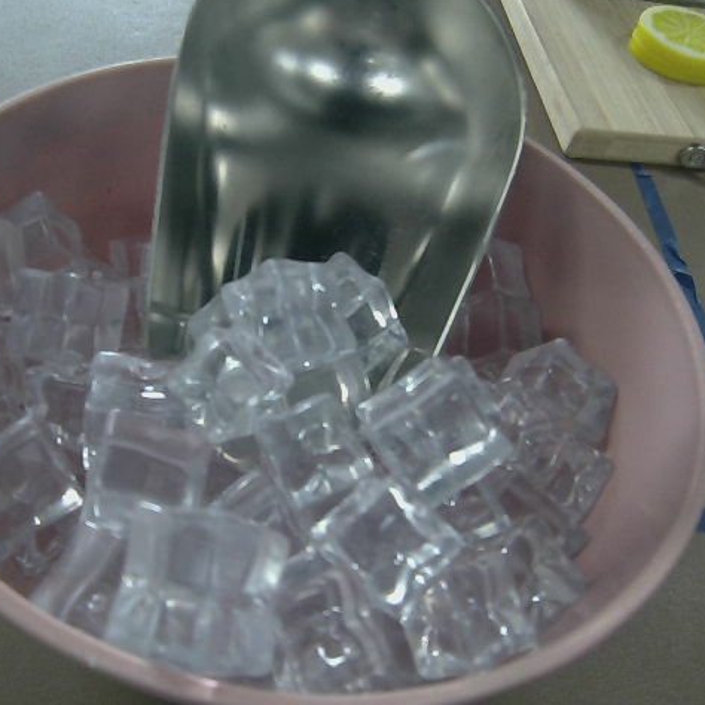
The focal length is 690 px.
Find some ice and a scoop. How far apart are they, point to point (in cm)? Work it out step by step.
Ice: at (192, 609), depth ≈ 14.4 cm
Scoop: at (344, 121), depth ≈ 20.8 cm
Offset across the image ≈ 12.9 cm
Depth offset = 20.8 - 14.4 = 6.4 cm
Straight-line distance = sqrt(offset across the image^2 + depth offset^2) = sqrt(12.9^2 + 6.4^2) = 14.4 cm
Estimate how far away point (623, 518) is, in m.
0.17
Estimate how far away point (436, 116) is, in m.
0.21
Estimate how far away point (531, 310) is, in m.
0.23
